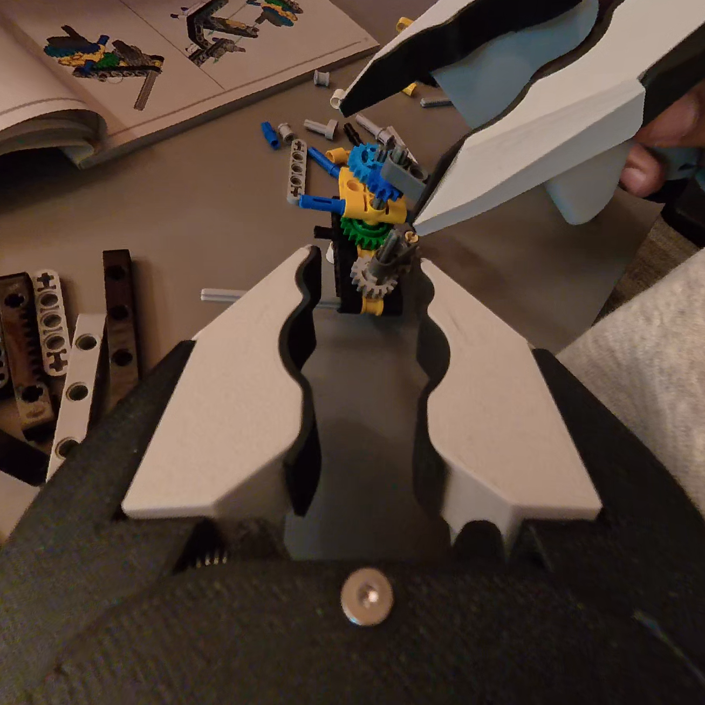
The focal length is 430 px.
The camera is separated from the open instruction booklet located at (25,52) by 16 centimetres.
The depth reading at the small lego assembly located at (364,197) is 15 centimetres.
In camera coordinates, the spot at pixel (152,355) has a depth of 15 centimetres.
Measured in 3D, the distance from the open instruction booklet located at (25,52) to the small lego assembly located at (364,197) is 14 centimetres.
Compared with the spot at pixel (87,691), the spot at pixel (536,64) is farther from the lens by 11 centimetres.
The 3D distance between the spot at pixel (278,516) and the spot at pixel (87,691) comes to 3 centimetres.
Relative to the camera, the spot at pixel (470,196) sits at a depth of 11 centimetres.
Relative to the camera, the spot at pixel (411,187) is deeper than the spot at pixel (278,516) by 6 centimetres.
